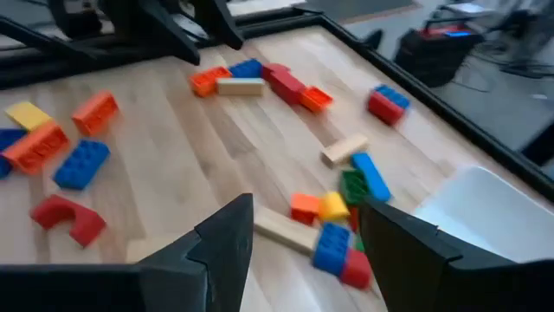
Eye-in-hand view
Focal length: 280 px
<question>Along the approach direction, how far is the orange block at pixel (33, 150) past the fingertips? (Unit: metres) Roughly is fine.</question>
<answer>Around 0.23 metres to go.</answer>
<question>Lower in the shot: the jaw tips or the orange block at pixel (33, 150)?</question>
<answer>In the shot, the jaw tips appear lower than the orange block at pixel (33, 150).</answer>
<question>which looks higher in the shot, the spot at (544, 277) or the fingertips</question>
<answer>In the shot, the fingertips appear higher than the spot at (544, 277).</answer>
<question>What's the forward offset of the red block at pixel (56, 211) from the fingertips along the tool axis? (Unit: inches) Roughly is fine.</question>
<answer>Something like 7 inches.</answer>
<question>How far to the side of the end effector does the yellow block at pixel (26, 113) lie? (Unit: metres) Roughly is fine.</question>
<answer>Roughly 0.35 metres left.</answer>
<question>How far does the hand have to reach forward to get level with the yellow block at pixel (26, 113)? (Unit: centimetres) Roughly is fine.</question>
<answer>27 centimetres more.</answer>
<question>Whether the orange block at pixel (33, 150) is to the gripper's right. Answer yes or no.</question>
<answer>No</answer>
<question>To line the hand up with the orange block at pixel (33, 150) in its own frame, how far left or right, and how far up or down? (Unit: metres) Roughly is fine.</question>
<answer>It's 0.32 metres left and 0.06 metres down.</answer>
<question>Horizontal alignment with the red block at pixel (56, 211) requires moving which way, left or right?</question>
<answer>Left, I think.</answer>
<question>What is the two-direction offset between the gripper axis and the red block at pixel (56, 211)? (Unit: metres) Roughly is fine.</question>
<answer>Go 0.25 metres left and 0.11 metres down.</answer>
